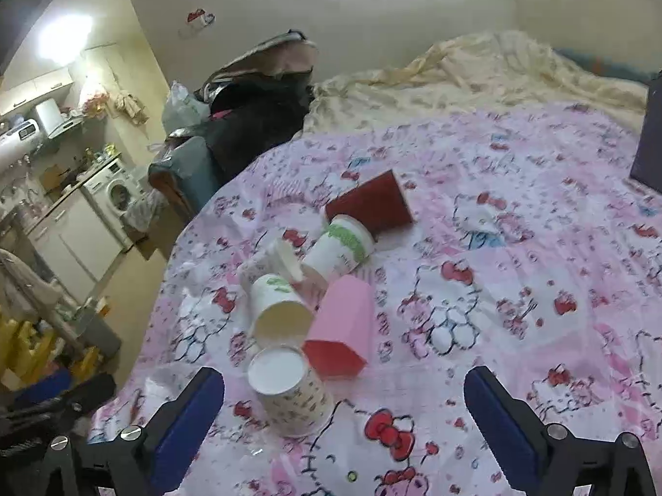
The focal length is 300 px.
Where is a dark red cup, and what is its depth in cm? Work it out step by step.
Pixel: (373, 203)
Opposite edges: (356, 186), (377, 235)
Span in the image = √((377 − 356)² + (235 − 186)²) = 53 px
Real span ≈ 7.8 cm
Distance from the camera = focal length × real span / span in the image = 300 × 7.8 / 53 = 44.2 cm
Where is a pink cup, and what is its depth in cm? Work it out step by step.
Pixel: (344, 327)
Opposite edges: (315, 317), (372, 341)
Span in the image = √((372 − 315)² + (341 − 317)²) = 62 px
Real span ≈ 6.1 cm
Distance from the camera = focal length × real span / span in the image = 300 × 6.1 / 62 = 29.5 cm
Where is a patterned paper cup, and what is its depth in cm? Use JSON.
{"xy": [290, 397], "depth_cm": 22.7}
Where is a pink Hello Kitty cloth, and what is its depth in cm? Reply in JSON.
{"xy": [526, 303], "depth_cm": 29.3}
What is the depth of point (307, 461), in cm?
23.0
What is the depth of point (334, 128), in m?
0.949
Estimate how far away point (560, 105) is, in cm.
65.5
